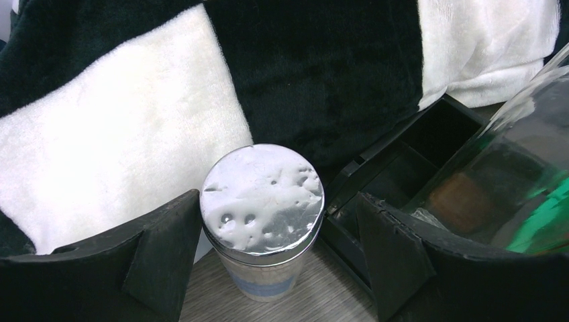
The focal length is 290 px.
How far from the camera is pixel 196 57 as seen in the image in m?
0.160

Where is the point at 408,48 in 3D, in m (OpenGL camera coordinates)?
(0.092, 0.084, -0.213)

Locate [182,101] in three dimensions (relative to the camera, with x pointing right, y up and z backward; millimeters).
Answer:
(-58, 35, -164)

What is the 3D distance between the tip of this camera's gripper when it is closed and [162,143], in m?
0.075

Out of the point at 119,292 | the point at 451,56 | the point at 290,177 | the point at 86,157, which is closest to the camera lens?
the point at 119,292

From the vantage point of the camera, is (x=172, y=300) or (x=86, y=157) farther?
(x=86, y=157)

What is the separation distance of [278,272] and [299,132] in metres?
0.103

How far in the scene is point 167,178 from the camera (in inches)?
6.73

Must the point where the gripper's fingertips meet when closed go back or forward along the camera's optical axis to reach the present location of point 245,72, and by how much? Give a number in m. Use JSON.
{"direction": "forward", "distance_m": 0.022}

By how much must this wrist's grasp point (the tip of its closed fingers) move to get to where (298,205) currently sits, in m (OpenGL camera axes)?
(0.009, -0.001, 0.020)

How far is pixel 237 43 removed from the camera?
16.4cm

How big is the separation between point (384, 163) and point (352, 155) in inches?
3.54

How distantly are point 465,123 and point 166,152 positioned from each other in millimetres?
256

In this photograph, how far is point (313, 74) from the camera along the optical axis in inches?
7.42

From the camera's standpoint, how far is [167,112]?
0.533 feet

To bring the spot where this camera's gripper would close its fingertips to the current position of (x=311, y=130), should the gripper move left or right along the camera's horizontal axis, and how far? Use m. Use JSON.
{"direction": "right", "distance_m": 0.023}

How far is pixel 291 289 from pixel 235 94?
0.535 feet

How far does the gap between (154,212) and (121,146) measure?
0.071 m

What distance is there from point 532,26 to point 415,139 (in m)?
0.134

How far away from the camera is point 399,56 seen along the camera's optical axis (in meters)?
0.210

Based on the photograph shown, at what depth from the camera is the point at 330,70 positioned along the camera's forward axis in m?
0.192

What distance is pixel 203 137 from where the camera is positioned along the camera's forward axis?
17.5cm

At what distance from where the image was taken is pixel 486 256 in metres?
0.063

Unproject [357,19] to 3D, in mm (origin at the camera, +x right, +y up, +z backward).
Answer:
(48, 93, -188)

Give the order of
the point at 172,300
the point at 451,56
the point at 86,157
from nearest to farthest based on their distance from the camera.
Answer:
the point at 172,300 < the point at 86,157 < the point at 451,56

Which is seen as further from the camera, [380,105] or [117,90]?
[380,105]

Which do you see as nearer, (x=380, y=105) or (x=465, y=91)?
(x=380, y=105)
